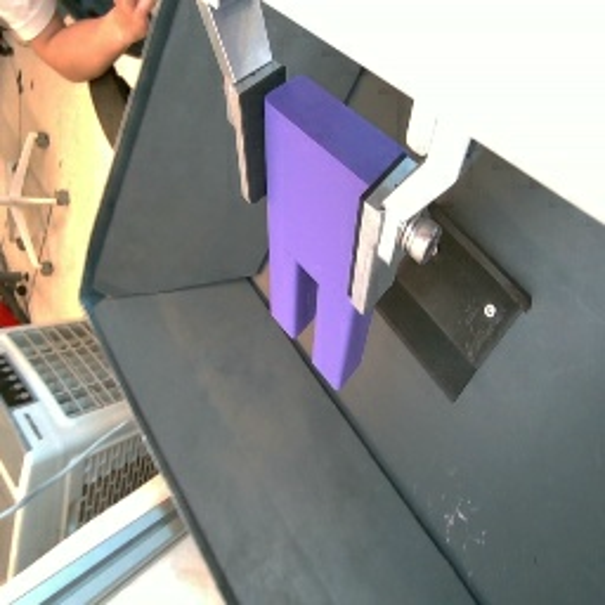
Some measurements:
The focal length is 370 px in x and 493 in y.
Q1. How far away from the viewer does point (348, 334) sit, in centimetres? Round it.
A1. The depth is 15 cm.

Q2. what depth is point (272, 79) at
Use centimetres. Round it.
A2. Estimated at 13 cm.

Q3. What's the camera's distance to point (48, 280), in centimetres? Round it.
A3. I'd estimate 230 cm.

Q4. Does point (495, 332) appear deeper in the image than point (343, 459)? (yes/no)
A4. no

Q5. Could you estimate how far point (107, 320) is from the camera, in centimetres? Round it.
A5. It's 53 cm away.

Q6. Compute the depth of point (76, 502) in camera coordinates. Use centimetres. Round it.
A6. I'd say 89 cm.

